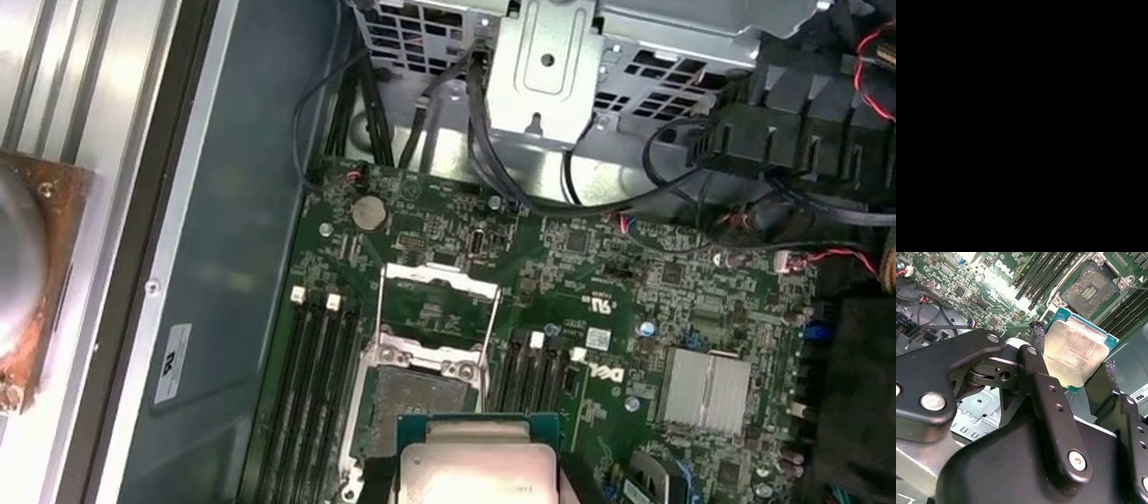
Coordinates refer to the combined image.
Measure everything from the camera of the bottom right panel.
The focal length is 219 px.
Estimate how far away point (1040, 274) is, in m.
0.27
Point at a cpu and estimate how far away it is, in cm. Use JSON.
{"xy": [1079, 347], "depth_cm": 14.1}
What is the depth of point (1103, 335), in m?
0.14
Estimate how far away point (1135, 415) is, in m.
0.11
